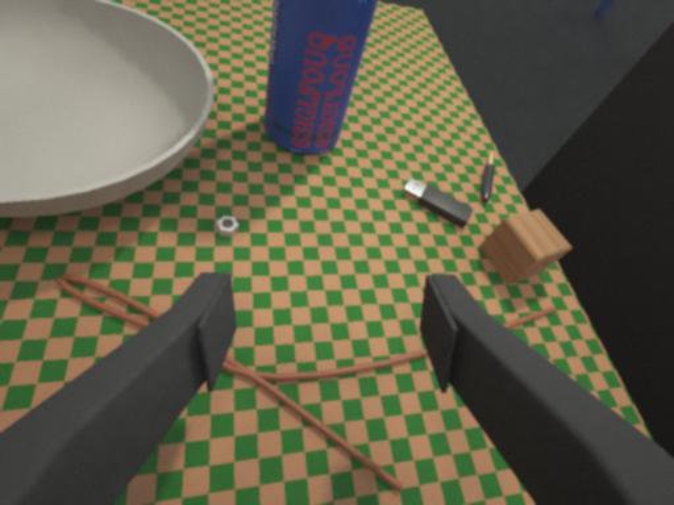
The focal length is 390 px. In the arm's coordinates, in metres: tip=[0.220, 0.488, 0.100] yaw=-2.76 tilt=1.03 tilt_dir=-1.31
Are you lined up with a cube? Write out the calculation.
Cube: at (524, 246)
Spot straight below the gripper: (305, 353)
Offset right in the image: about 0.117 m
Offset up in the image: about 0.060 m
Image right, in the arm's axes = (cos(yaw), sin(yaw)) = (cos(-2.76), sin(-2.76)) = (-0.928, -0.372)
Image up, in the arm's axes = (-sin(yaw), cos(yaw)) = (0.372, -0.928)
Move = offset right * image right + offset up * image up = 0.117 * (-0.928, -0.372) + 0.060 * (0.372, -0.928) = (-0.086, -0.099) m
Goal = tip + move = (0.220, 0.488) + (-0.086, -0.099) = (0.134, 0.389) m
Length of the move = sqrt((-0.086)^2 + (-0.099)^2) = 0.131 m
Lined up (within 0.02 m)? 0.131 >= 0.02, so no
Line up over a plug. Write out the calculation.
Plug: at (439, 203)
Spot straight below the gripper: (305, 353)
Offset right in the image: about 0.083 m
Offset up in the image: about 0.105 m
Image right, in the arm's axes = (cos(yaw), sin(yaw)) = (cos(-2.76), sin(-2.76)) = (-0.928, -0.372)
Image up, in the arm's axes = (-sin(yaw), cos(yaw)) = (0.372, -0.928)
Move = offset right * image right + offset up * image up = 0.083 * (-0.928, -0.372) + 0.105 * (0.372, -0.928) = (-0.038, -0.128) m
Goal = tip + move = (0.220, 0.488) + (-0.038, -0.128) = (0.182, 0.360) m
Length of the move = sqrt((-0.038)^2 + (-0.128)^2) = 0.134 m
Lined up already (within 0.02 m)? 0.134 >= 0.02, so no
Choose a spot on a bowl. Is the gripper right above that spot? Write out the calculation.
Bowl: at (92, 103)
Spot straight below the gripper: (305, 353)
Offset right in the image: about -0.139 m
Offset up in the image: about 0.146 m
Image right, in the arm's axes = (cos(yaw), sin(yaw)) = (cos(-2.76), sin(-2.76)) = (-0.928, -0.372)
Image up, in the arm's axes = (-sin(yaw), cos(yaw)) = (0.372, -0.928)
Move = offset right * image right + offset up * image up = -0.139 * (-0.928, -0.372) + 0.146 * (0.372, -0.928) = (0.183, -0.084) m
Goal = tip + move = (0.220, 0.488) + (0.183, -0.084) = (0.403, 0.404) m
Length of the move = sqrt(0.183^2 + (-0.084)^2) = 0.201 m
Lined up (within 0.02 m)? 0.201 >= 0.02, so no
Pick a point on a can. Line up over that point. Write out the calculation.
Can: at (313, 70)
Spot straight below the gripper: (305, 353)
Offset right in the image: about -0.010 m, ignoring height (the point only appears right of the landing spot because of the viewpoint)
Offset up in the image: about 0.132 m
Image right, in the arm's axes = (cos(yaw), sin(yaw)) = (cos(-2.76), sin(-2.76)) = (-0.928, -0.372)
Image up, in the arm's axes = (-sin(yaw), cos(yaw)) = (0.372, -0.928)
Move = offset right * image right + offset up * image up = -0.010 * (-0.928, -0.372) + 0.132 * (0.372, -0.928) = (0.058, -0.119) m
Goal = tip + move = (0.220, 0.488) + (0.058, -0.119) = (0.278, 0.369) m
Length of the move = sqrt(0.058^2 + (-0.119)^2) = 0.132 m
Lined up already (within 0.02 m)? 0.132 >= 0.02, so no
